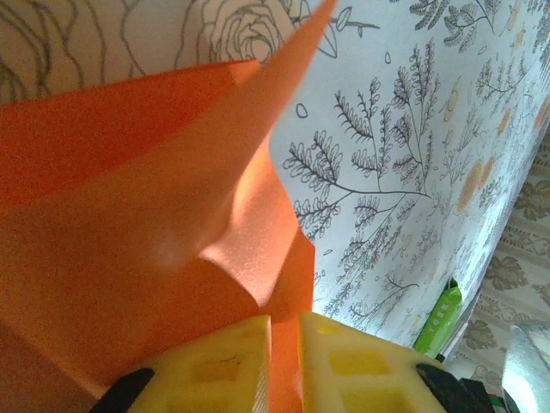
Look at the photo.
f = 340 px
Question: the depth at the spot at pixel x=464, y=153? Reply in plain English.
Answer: The spot at pixel x=464, y=153 appears at a camera distance of 19.1 centimetres.

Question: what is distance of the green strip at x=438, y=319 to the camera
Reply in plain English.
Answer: The range from the camera to the green strip at x=438, y=319 is 29.7 centimetres.

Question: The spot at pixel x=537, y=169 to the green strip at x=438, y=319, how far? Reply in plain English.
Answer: Measured in 3D, the distance from the spot at pixel x=537, y=169 to the green strip at x=438, y=319 is 38.7 centimetres.

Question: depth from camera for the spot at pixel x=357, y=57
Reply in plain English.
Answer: From where the picture was taken, the spot at pixel x=357, y=57 is about 8.3 centimetres away.

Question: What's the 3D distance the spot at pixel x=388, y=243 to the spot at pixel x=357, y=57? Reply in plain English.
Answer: Measured in 3D, the distance from the spot at pixel x=388, y=243 to the spot at pixel x=357, y=57 is 9.0 centimetres.

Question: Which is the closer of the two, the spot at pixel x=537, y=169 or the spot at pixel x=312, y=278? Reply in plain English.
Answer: In the comparison between the spot at pixel x=537, y=169 and the spot at pixel x=312, y=278, the closer to the camera is the spot at pixel x=312, y=278.

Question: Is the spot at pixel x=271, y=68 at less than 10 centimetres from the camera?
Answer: yes

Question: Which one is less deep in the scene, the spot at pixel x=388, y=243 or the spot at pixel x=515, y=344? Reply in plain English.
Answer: The spot at pixel x=388, y=243 and the spot at pixel x=515, y=344 differ in depth, and the closer of them is the spot at pixel x=515, y=344.

